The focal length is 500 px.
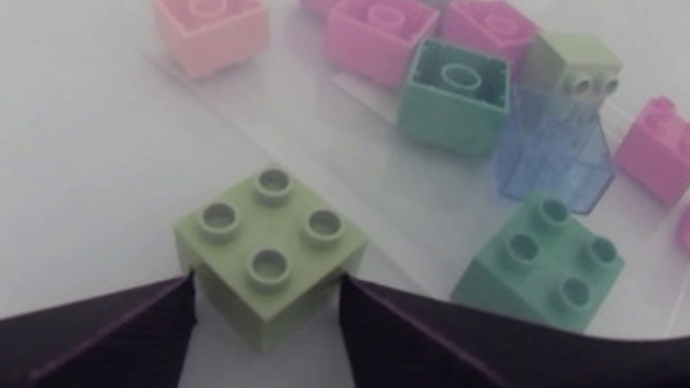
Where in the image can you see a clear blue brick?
(553, 150)

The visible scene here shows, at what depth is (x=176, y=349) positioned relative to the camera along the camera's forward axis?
0.347 feet

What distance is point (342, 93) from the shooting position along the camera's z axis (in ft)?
0.575

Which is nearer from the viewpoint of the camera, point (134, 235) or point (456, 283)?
point (134, 235)

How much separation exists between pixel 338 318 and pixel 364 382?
25 millimetres

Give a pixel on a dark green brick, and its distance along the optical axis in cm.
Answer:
(537, 266), 13.2 cm

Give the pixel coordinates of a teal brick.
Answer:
[456, 95]

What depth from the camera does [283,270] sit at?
0.126 m

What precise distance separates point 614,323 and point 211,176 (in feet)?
0.413

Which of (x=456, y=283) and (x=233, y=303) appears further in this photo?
(x=456, y=283)

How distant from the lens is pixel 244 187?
139mm

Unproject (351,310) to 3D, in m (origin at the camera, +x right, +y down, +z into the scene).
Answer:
(0.002, 0.028, 0.120)

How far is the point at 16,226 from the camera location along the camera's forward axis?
11.7 cm

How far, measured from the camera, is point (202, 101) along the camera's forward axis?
16.2 cm

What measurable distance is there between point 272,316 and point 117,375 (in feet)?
0.155

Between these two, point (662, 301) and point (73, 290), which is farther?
point (662, 301)

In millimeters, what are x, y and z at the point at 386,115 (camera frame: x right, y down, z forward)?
(15, -27, 169)

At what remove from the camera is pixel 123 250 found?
12.0cm

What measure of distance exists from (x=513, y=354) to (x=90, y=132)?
0.454 feet

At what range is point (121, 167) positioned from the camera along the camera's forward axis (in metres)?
0.138

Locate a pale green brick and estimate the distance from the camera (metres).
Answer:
(266, 246), 0.124 metres
